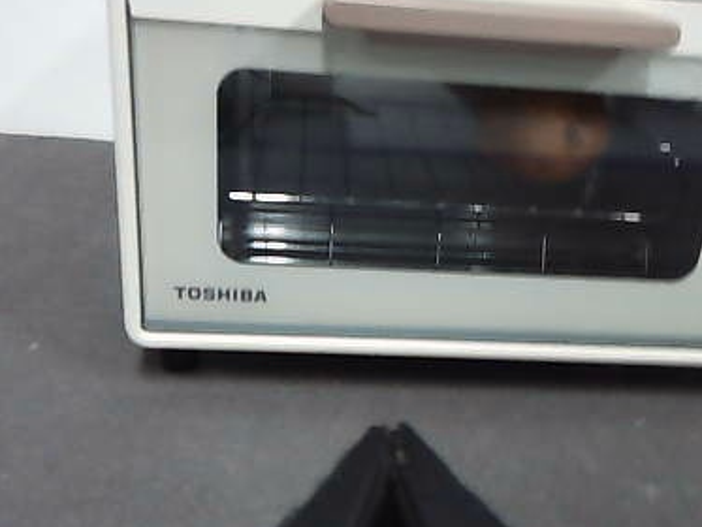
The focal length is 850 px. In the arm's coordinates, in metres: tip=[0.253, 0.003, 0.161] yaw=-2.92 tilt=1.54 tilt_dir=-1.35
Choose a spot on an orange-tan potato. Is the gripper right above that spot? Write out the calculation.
Orange-tan potato: at (541, 134)
Going straight down, the gripper lands: below the image
Gap right in the image ≈ 0.066 m
Gap up in the image ≈ 0.260 m
Image right, in the arm's axes = (cos(yaw), sin(yaw)) = (cos(-2.92), sin(-2.92)) = (-0.976, -0.220)
Image up, in the arm's axes = (-sin(yaw), cos(yaw)) = (0.220, -0.976)
Move = gap right * image right + gap up * image up = 0.066 * (-0.976, -0.220) + 0.260 * (0.220, -0.976) = (-0.007, -0.268) m
Goal = tip + move = (0.253, 0.003) + (-0.007, -0.268) = (0.246, -0.265) m
Distance to move = sqrt((-0.007)^2 + (-0.268)^2) = 0.268 m
Lined up (within 0.02 m)? 0.268 >= 0.02, so no
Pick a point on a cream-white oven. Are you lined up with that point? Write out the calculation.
Cream-white oven: at (488, 138)
Going straight down, the gripper lands: below the image
Gap right in the image ≈ 0.043 m
Gap up in the image ≈ 0.259 m
Image right, in the arm's axes = (cos(yaw), sin(yaw)) = (cos(-2.92), sin(-2.92)) = (-0.976, -0.220)
Image up, in the arm's axes = (-sin(yaw), cos(yaw)) = (0.220, -0.976)
Move = gap right * image right + gap up * image up = 0.043 * (-0.976, -0.220) + 0.259 * (0.220, -0.976) = (0.015, -0.262) m
Goal = tip + move = (0.253, 0.003) + (0.015, -0.262) = (0.268, -0.259) m
Distance to move = sqrt(0.015^2 + (-0.262)^2) = 0.262 m
Lined up (within 0.02 m)? 0.262 >= 0.02, so no
